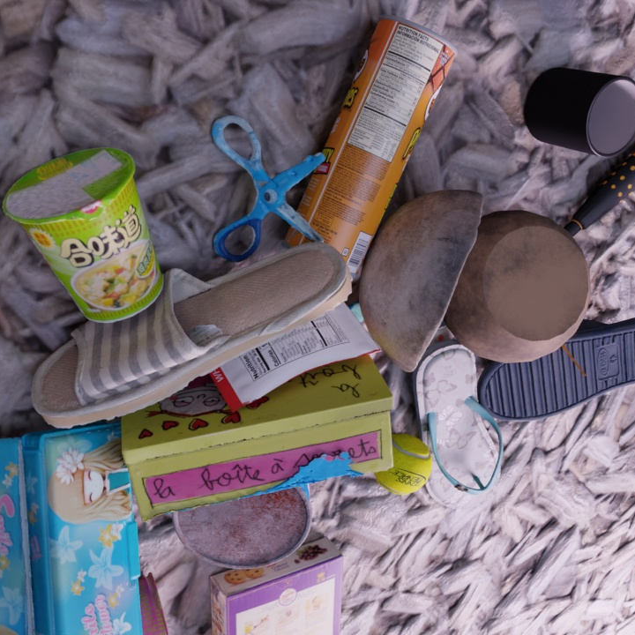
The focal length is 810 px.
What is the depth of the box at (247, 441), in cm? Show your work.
Opposite edges: (122, 457), (392, 399)
True span parallel to the image plane ≈ 23.9 cm
Span in pixels = √((392 − 122)² + (457 − 399)²) = 276 px
Distance = focal length × true span / span in pixels = 810 × 23.9 / 276 = 70.1 cm
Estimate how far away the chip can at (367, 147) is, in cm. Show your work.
Opposite edges: (421, 27), (325, 243)
True span parallel to the image plane ≈ 20.9 cm
Span in pixels = √((421 − 325)² + (243 − 27)²) = 236 px
Distance = focal length × true span / span in pixels = 810 × 20.9 / 236 = 71.7 cm
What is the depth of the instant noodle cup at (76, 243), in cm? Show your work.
Opposite edges: (68, 153), (110, 322)
True span parallel to the image plane ≈ 13.3 cm
Span in pixels = √((110 − 68)² + (322 − 153)²) = 174 px
Distance = focal length × true span / span in pixels = 810 × 13.3 / 174 = 61.9 cm
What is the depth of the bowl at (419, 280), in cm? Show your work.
Opposite edges: (473, 191), (400, 368)
True span parallel to the image plane ≈ 17.9 cm
Span in pixels = √((473 − 400)² + (368 − 191)²) = 191 px
Distance = focal length × true span / span in pixels = 810 × 17.9 / 191 = 75.9 cm
